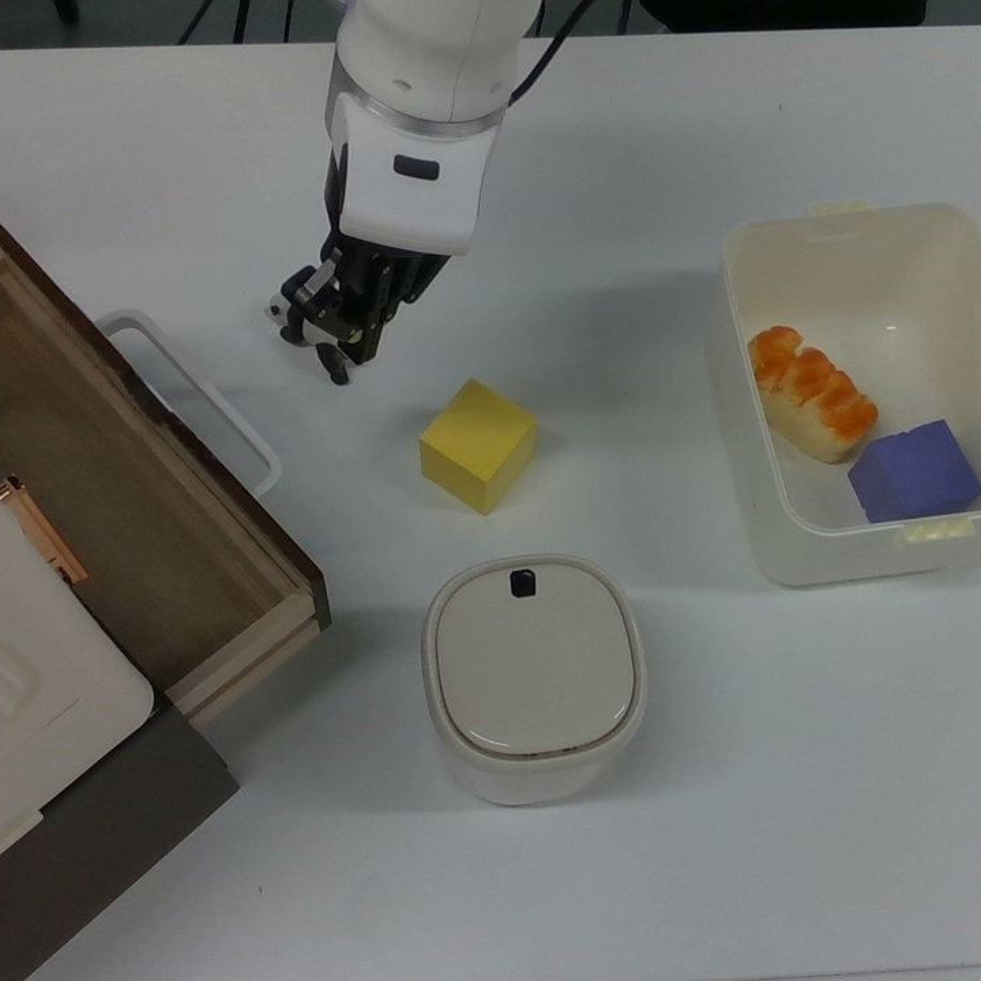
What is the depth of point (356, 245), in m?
0.645
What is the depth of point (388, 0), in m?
0.517
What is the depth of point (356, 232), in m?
0.564
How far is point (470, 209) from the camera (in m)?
0.568
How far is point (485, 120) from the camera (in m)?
0.576
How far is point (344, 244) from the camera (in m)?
0.650
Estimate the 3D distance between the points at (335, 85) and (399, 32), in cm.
6.3
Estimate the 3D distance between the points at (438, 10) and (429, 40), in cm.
1.6
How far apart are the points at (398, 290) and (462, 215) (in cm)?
15.4
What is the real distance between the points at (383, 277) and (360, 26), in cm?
15.9
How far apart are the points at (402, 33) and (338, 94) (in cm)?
5.9
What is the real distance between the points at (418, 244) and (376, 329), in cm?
18.3
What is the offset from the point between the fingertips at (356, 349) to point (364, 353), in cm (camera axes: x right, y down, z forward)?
0.7, 0.4, -1.3
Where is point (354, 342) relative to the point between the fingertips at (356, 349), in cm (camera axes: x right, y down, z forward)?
0.2, -0.1, -2.6
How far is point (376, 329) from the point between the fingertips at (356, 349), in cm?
3.2
